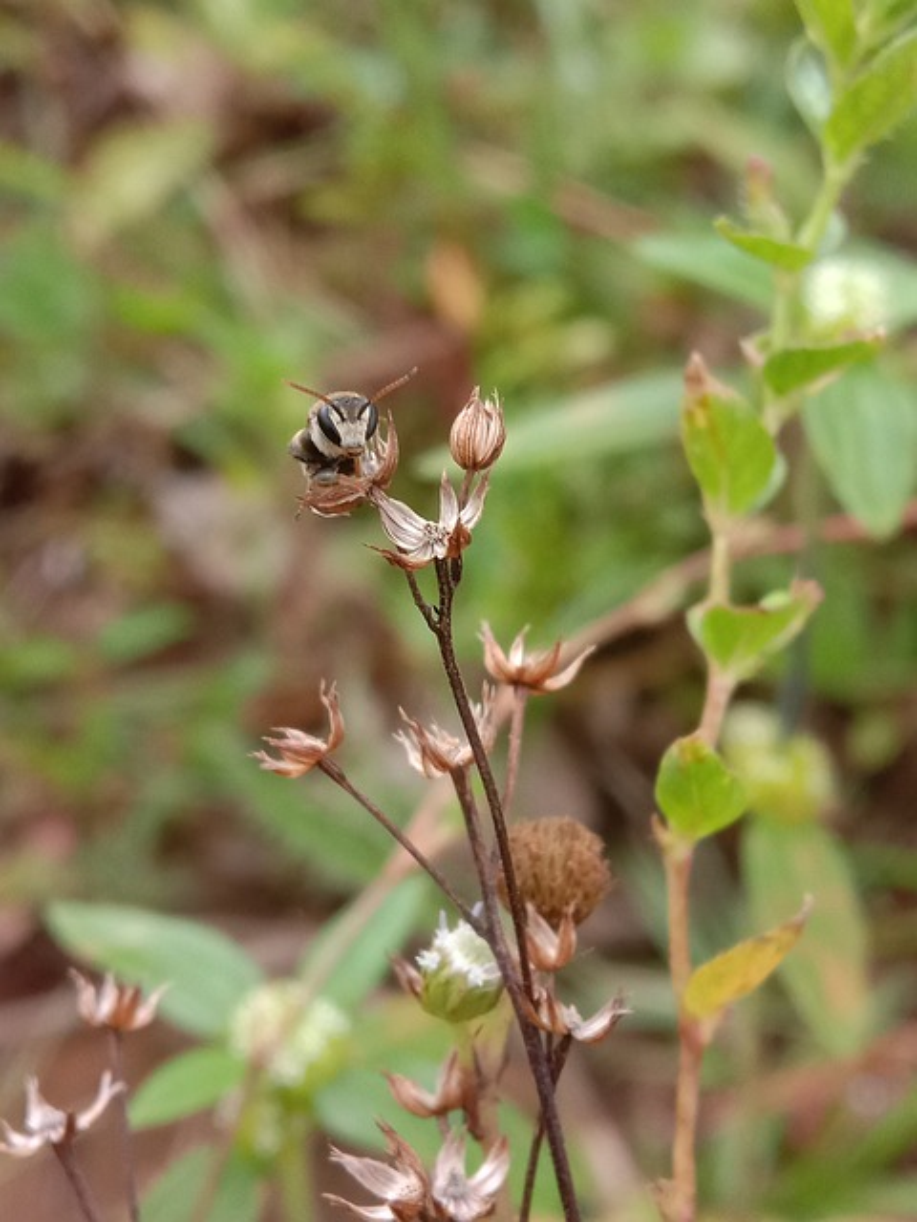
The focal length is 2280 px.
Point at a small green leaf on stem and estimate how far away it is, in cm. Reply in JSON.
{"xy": [725, 443], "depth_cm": 18.6}
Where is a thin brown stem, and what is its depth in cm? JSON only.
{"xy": [482, 764], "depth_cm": 14.7}
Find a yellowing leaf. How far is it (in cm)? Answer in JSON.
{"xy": [740, 969], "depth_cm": 17.1}
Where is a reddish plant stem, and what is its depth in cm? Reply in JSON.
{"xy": [400, 839], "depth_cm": 15.0}
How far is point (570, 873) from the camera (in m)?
0.162
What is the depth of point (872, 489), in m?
0.255
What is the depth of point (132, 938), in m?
0.260
